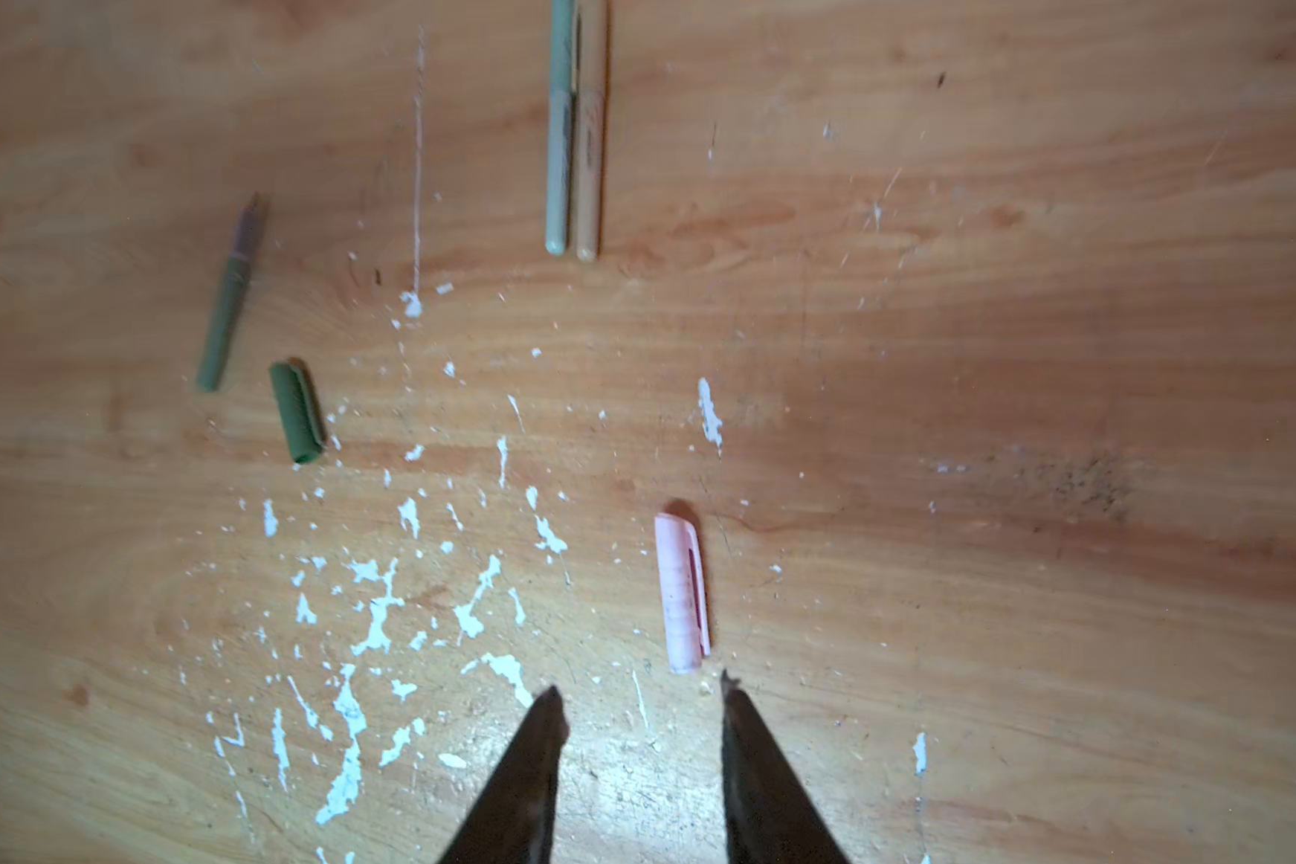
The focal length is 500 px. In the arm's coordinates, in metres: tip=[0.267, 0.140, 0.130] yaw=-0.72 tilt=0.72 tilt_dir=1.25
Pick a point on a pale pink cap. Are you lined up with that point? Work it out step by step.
Pale pink cap: pixel (681, 592)
Where the gripper would land if it went straight down: (726, 616)
Error right in the image ≈ -0.016 m
Error up in the image ≈ 0.010 m
Image right, in the arm's axes = (cos(yaw), sin(yaw)) = (cos(-0.72), sin(-0.72)) = (0.752, -0.659)
Image up, in the arm's axes = (-sin(yaw), cos(yaw)) = (0.659, 0.752)
Move = error right · image right + error up · image up = -0.016 · (0.752, -0.659) + 0.010 · (0.659, 0.752) = (-0.005, 0.018) m
Goal = tip + move = (0.267, 0.140) + (-0.005, 0.018) = (0.262, 0.158) m
Distance to move = √((-0.005)² + 0.018²) = 0.019 m
Lined up (within 0.02 m)? 0.019 < 0.02, so yes
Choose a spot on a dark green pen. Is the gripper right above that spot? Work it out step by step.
Dark green pen: pixel (230, 305)
Where the gripper would land if it went straight down: (726, 616)
Error right in the image ≈ -0.301 m
Error up in the image ≈ 0.163 m
Image right, in the arm's axes = (cos(yaw), sin(yaw)) = (cos(-0.72), sin(-0.72)) = (0.752, -0.659)
Image up, in the arm's axes = (-sin(yaw), cos(yaw)) = (0.659, 0.752)
Move = error right · image right + error up · image up = -0.301 · (0.752, -0.659) + 0.163 · (0.659, 0.752) = (-0.119, 0.321) m
Goal = tip + move = (0.267, 0.140) + (-0.119, 0.321) = (0.148, 0.461) m
Distance to move = √((-0.119)² + 0.321²) = 0.342 m
Lined up (within 0.02 m)? 0.342 ≥ 0.02, so no
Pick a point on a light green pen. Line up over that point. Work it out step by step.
Light green pen: pixel (561, 155)
Where the gripper would land if it went straight down: (726, 616)
Error right in the image ≈ -0.074 m
Error up in the image ≈ 0.207 m
Image right, in the arm's axes = (cos(yaw), sin(yaw)) = (cos(-0.72), sin(-0.72)) = (0.752, -0.659)
Image up, in the arm's axes = (-sin(yaw), cos(yaw)) = (0.659, 0.752)
Move = error right · image right + error up · image up = -0.074 · (0.752, -0.659) + 0.207 · (0.659, 0.752) = (0.081, 0.204) m
Goal = tip + move = (0.267, 0.140) + (0.081, 0.204) = (0.348, 0.344) m
Distance to move = √(0.081² + 0.204²) = 0.219 m
Already lined up (within 0.02 m)? 0.219 ≥ 0.02, so no
